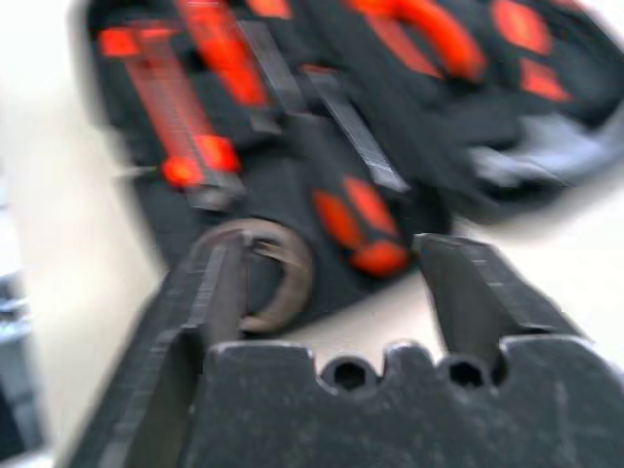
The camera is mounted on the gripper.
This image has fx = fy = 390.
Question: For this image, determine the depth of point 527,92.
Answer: Approx. 218 millimeters.

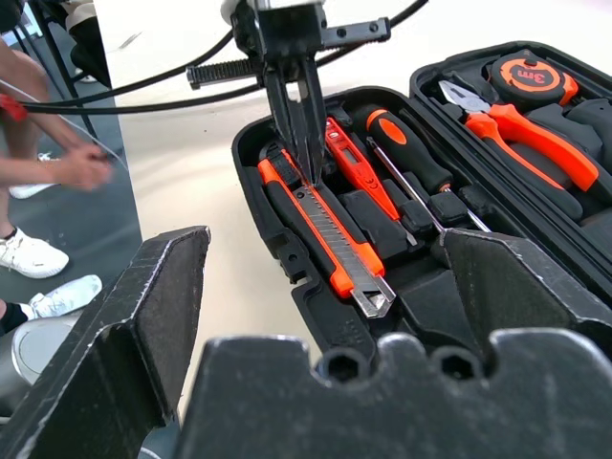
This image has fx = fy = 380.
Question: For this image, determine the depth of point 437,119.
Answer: Approx. 273 millimeters.

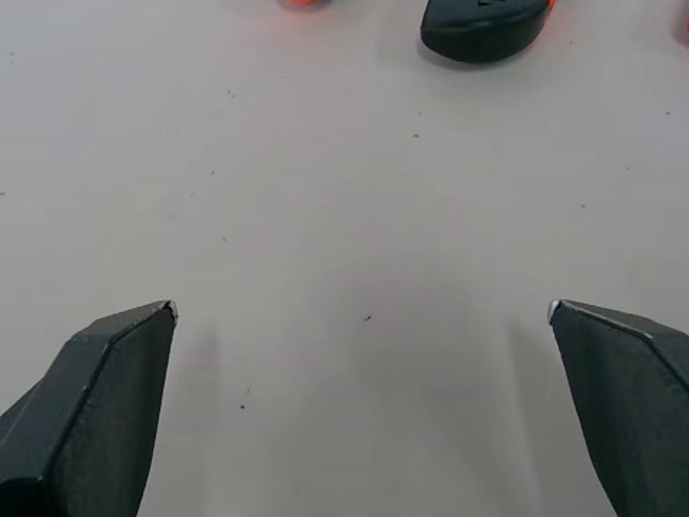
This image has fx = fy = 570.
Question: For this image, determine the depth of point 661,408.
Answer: Approx. 73 millimeters.

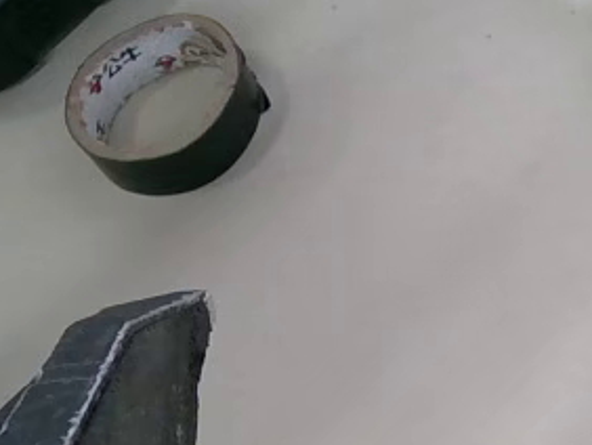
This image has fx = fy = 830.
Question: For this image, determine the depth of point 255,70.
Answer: Approx. 259 millimeters.

